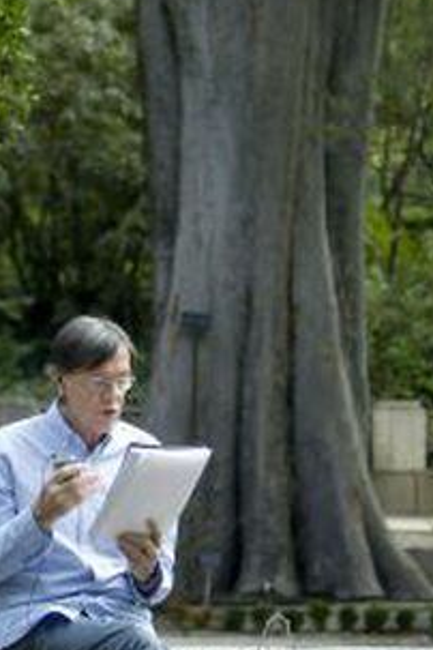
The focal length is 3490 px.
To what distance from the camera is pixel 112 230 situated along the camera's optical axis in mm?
47092

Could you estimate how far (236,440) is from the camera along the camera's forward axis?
29.6m

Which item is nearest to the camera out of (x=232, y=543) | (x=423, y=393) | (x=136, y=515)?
(x=136, y=515)

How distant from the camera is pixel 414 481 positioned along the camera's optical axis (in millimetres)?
40974

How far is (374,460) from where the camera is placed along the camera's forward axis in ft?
134

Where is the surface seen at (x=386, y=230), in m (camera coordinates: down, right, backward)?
(-1.30, 2.35, -48.04)

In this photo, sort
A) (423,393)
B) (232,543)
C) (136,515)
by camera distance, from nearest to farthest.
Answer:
(136,515), (232,543), (423,393)

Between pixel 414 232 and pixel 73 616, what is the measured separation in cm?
3809

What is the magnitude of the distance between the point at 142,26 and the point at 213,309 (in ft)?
9.05

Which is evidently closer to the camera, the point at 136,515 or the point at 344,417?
the point at 136,515

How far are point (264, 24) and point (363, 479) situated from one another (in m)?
3.96

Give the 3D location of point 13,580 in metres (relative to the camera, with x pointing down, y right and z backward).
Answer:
(0.81, -0.64, -11.07)

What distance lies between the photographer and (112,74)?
46013 mm

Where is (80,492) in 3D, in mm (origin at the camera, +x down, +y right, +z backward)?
(512, -416, -10686)

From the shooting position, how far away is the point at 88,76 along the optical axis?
4576 centimetres

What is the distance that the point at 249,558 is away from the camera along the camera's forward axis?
29141 millimetres

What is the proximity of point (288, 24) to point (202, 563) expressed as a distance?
485cm

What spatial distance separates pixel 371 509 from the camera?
29.8 meters

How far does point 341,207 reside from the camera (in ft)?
102

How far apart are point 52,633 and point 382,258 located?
123 ft

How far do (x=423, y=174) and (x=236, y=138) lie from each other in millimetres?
8823

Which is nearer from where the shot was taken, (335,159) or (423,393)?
(335,159)

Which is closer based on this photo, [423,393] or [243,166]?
[243,166]
